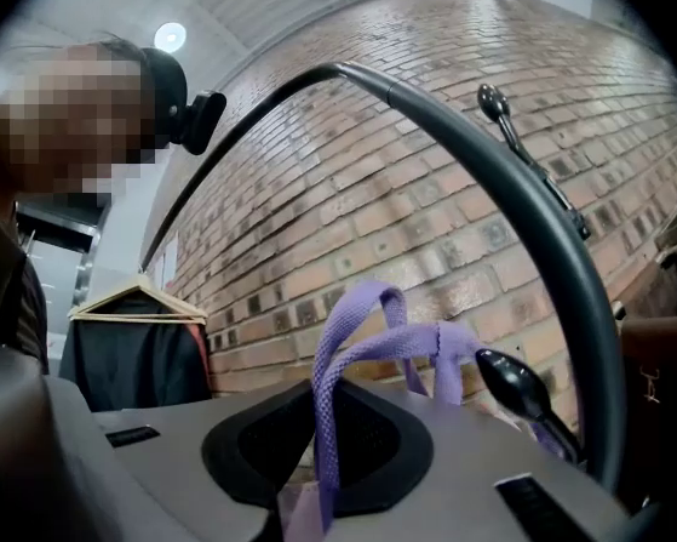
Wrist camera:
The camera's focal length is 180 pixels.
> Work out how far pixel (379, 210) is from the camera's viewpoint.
0.343 m
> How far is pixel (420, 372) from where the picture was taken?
0.251 m
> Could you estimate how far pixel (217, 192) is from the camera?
0.683 m
